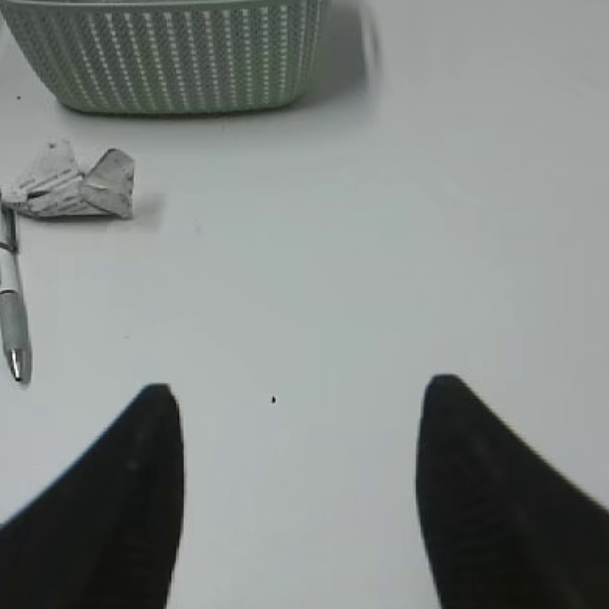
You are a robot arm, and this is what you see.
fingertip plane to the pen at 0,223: 323 mm
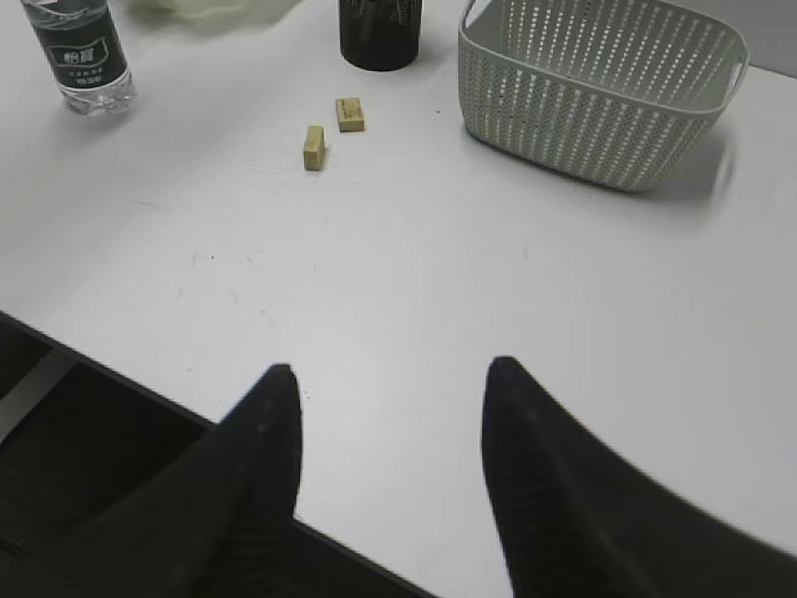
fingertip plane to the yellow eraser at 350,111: 436 mm
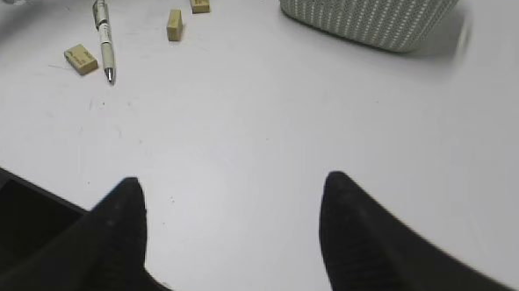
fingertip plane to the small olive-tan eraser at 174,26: 375 mm
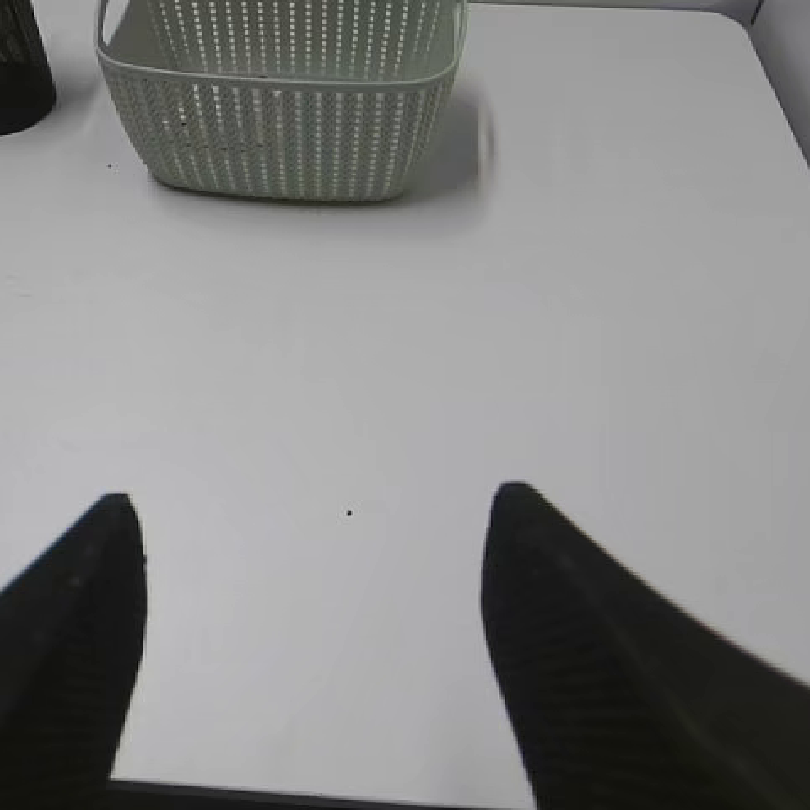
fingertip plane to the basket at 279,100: 363 mm
